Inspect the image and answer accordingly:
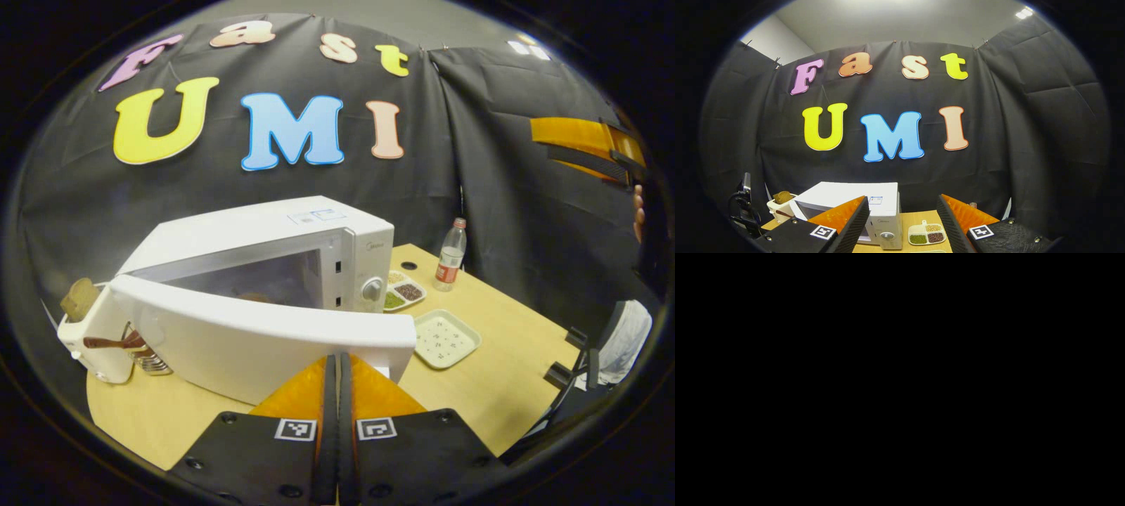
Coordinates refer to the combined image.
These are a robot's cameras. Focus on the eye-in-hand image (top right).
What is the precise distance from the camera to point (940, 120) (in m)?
0.78

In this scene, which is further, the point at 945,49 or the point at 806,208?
the point at 945,49

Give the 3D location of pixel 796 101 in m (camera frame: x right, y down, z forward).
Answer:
(-0.729, -0.222, 0.760)

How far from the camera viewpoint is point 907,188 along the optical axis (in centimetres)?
70.3

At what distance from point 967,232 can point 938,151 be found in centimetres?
71.1

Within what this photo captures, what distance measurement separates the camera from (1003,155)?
64.2cm

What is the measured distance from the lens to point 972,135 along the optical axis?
75.4 centimetres

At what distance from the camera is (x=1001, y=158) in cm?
64.7

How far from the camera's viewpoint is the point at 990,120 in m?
0.73

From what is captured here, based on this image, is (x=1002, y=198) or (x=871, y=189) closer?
(x=871, y=189)

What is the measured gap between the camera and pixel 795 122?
741 mm

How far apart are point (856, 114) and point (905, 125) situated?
0.985 ft

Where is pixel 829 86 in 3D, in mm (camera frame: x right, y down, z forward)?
(-465, -311, 802)

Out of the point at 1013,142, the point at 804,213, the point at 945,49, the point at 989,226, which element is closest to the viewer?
the point at 989,226

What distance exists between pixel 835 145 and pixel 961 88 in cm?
88.6

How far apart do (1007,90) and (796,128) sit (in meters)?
1.39

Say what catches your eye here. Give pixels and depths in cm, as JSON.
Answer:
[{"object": "dish", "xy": [926, 234], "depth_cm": 40.1}, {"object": "microwave", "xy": [881, 215], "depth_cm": 31.0}]

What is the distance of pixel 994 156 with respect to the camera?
67.3 centimetres
